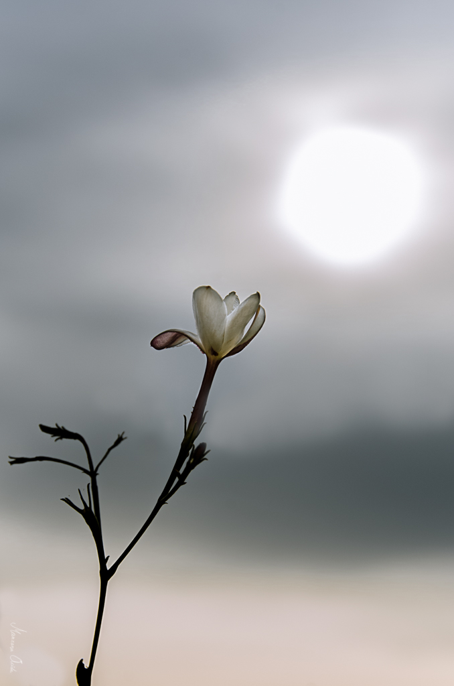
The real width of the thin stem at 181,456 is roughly 0.2 cm.
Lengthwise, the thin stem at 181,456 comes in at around 5.3 cm.
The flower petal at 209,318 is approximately 0.7 cm in width.
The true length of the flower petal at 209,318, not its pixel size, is 1.6 cm.
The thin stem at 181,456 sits 17.5 cm from the camera.
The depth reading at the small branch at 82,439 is 15.3 cm.
